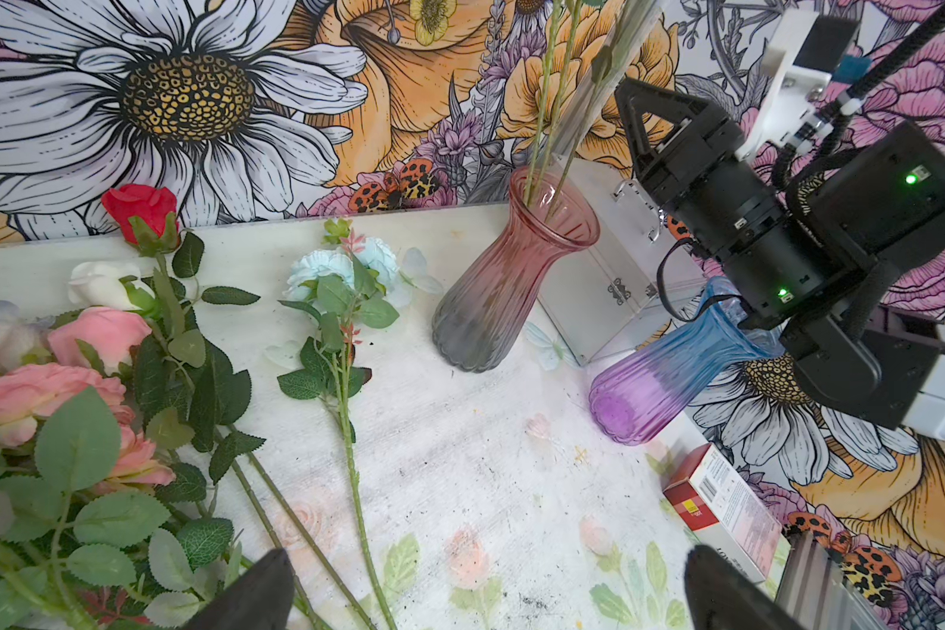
Which way would a fan aimed from the tinted vase at (643, 390) at the red-tinted vase at (485, 306) push the air, left or right as seen by the camera?
Left.
Which half of the photo should I crop off to keep the tinted vase at (643, 390), left or right?
Left.
Dragging the pink rose at (115, 331) to the right in the image: toward the centre or away from the centre?
Toward the centre.
If this scene were split into depth-ordered layers for compositing, would the layer for the tinted vase at (643, 390) sit below the layer for the pink rose at (115, 331)?
Yes.
After rotating the image a quarter turn to the left, would the pink rose at (115, 331) sit above or below the red-tinted vase at (485, 306)?
Below.
